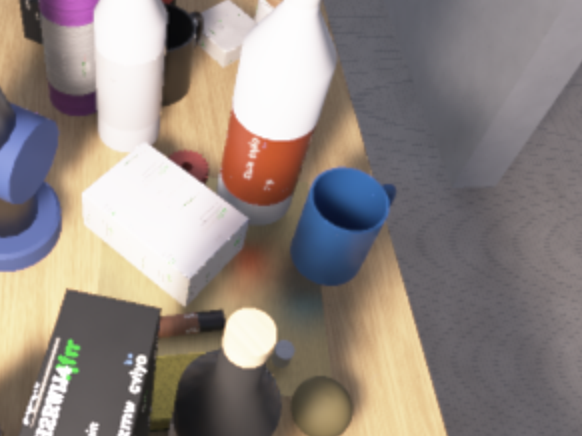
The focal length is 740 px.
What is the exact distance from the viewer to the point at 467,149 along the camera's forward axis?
185.3cm

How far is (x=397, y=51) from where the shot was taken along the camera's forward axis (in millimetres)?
2196

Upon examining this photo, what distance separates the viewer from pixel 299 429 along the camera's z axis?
0.732 meters

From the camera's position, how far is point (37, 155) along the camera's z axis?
2.150 feet

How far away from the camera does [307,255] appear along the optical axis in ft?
2.603

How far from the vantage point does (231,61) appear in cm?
97.5

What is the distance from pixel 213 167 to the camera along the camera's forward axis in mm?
880

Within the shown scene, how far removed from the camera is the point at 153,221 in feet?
2.467

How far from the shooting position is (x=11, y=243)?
73.6 centimetres
